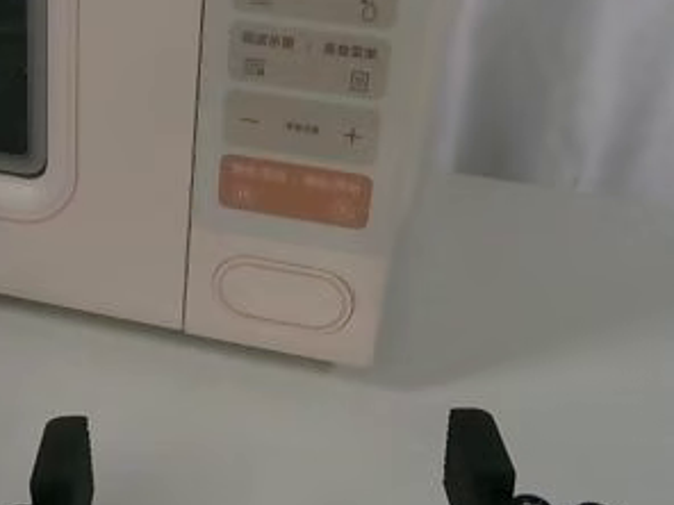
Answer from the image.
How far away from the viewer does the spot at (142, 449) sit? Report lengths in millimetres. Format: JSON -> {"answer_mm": 341}
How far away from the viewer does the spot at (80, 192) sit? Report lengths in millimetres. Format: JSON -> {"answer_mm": 359}
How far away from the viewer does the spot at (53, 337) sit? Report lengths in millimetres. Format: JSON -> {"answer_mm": 389}
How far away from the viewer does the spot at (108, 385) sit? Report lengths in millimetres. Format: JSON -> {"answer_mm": 369}
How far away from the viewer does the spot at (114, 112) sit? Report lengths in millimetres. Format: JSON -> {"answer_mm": 340}
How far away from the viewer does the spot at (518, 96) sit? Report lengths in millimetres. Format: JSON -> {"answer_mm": 670}
